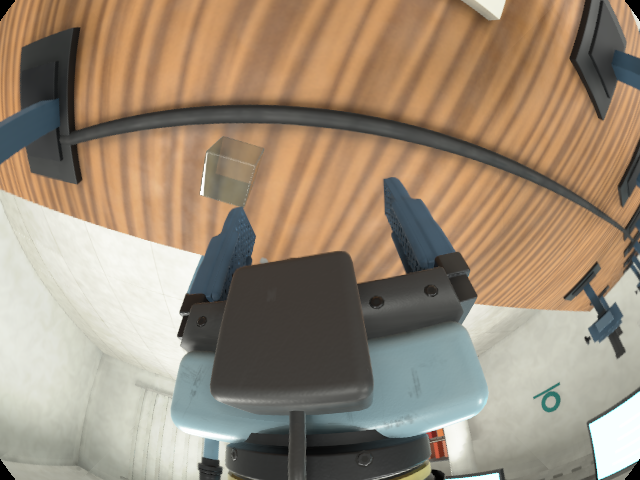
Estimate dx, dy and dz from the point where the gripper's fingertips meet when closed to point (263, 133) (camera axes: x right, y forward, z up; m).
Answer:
(-0.068, 0.112, 0.113)

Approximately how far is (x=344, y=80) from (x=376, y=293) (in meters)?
0.259

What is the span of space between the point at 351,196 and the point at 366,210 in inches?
1.42

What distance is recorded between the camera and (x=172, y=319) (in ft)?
7.572

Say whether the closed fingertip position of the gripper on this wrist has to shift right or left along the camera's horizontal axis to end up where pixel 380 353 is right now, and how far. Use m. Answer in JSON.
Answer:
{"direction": "right", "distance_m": 0.019}

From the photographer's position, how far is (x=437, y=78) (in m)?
0.221

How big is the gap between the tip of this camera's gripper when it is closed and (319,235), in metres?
0.227

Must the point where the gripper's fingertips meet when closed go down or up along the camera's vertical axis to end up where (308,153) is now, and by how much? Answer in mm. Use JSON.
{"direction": "up", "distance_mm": 92}

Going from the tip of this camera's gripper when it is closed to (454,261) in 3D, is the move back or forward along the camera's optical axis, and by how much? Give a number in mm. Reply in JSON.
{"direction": "back", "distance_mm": 75}

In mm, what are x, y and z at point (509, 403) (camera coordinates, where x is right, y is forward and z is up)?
(3978, 2870, -3433)

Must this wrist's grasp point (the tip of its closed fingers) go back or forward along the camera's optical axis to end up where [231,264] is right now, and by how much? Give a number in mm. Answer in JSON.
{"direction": "back", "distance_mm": 35}

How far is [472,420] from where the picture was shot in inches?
137.91

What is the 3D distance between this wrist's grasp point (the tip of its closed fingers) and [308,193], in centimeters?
18.0

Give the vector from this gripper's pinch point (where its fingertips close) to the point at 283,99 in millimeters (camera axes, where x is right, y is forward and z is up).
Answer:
(-40, 85, 146)

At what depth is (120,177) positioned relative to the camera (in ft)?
0.917

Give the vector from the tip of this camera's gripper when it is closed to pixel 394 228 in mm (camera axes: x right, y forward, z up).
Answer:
(49, -19, -14)

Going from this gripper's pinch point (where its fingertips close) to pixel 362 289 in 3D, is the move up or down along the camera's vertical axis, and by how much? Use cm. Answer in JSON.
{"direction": "down", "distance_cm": 3.7}

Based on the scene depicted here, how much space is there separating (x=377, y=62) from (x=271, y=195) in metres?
0.231

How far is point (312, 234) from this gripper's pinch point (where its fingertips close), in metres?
0.225

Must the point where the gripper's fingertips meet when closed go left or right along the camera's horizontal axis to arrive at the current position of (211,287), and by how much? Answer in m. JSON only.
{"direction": "left", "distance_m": 0.047}
